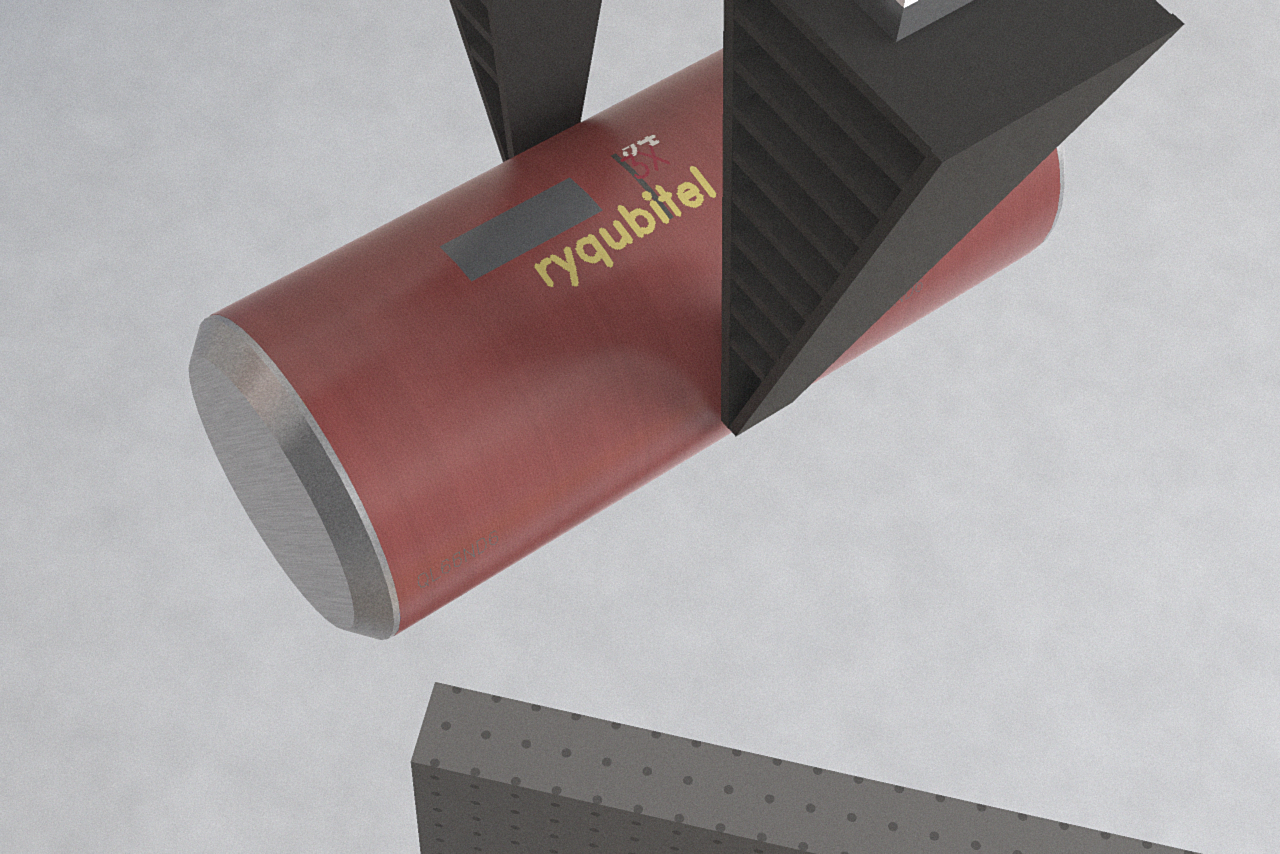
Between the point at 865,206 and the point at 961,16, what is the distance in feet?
0.09

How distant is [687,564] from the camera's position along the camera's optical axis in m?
1.81

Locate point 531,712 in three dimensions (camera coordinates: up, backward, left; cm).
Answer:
(-6.4, -47.8, 2.4)

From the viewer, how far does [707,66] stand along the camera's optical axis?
32.7 centimetres

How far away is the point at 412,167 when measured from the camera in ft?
6.68

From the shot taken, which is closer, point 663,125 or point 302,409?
point 302,409

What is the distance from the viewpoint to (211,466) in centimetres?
184.6

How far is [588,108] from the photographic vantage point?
2.09m

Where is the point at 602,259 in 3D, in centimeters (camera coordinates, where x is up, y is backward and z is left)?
(2.4, -30.0, 0.5)

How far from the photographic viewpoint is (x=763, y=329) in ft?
0.93

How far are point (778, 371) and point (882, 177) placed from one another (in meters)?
0.06

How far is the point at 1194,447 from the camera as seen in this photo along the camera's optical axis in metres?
1.90

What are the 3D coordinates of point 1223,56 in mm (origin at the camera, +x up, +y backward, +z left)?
(376, -2163, -592)

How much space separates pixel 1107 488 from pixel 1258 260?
1.022 feet

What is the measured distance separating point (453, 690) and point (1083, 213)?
1653 millimetres

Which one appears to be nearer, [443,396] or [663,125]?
[443,396]

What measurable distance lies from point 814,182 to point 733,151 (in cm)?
1.7

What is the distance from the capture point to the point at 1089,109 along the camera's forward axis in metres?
0.24

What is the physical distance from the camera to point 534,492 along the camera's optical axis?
299 mm

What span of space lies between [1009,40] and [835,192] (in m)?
0.03

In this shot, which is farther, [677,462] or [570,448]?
[677,462]
